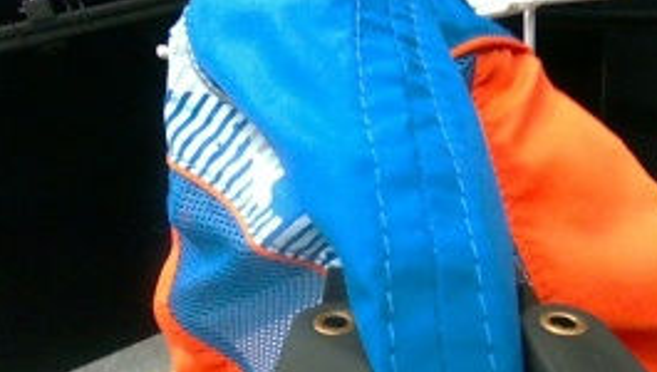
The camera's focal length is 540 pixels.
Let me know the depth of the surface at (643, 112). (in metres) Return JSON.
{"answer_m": 1.521}
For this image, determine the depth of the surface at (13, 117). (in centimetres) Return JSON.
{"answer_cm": 125.2}
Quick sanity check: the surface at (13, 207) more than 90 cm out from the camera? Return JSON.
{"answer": true}
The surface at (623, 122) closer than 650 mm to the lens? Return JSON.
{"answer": false}
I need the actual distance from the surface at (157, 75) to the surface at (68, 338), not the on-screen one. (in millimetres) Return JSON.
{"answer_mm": 768}
